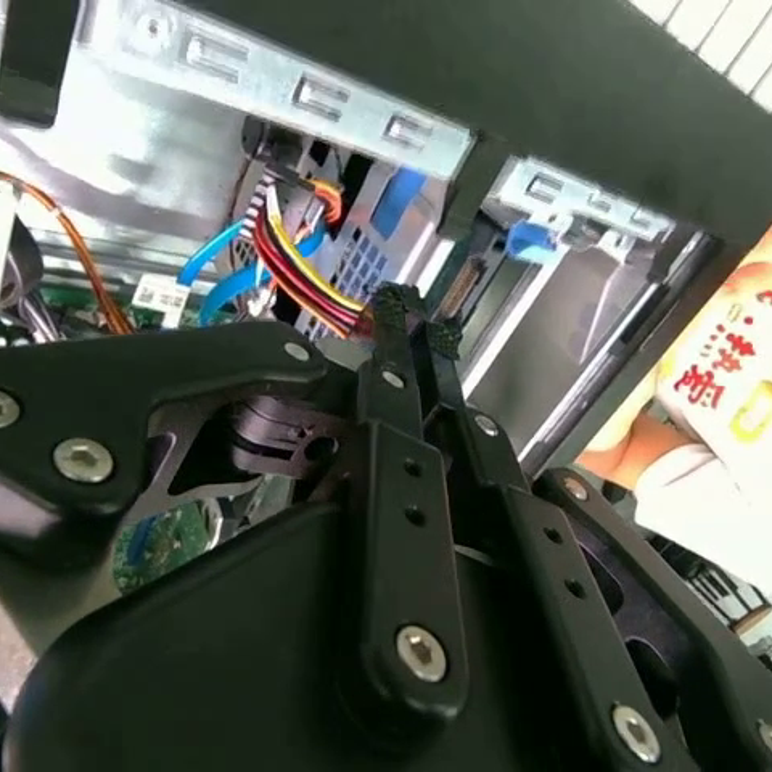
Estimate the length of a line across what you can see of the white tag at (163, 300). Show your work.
Physical size: about 2.2 cm
Endpoints: (135, 290), (184, 308)
Size in pixels = sqrt((184 - 135)^2 + (308 - 290)^2) = 52 px
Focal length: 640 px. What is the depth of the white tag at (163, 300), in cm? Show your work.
Distance from the camera = focal length * physical size / size in pixels = 640 * 2.2 / 52 = 27.1 cm
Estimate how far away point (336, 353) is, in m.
0.128
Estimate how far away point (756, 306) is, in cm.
67.0
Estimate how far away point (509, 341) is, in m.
0.291
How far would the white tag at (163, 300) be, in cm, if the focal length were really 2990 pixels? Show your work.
Distance from the camera = focal length * physical size / size in pixels = 2990 * 2.2 / 52 = 126.5 cm
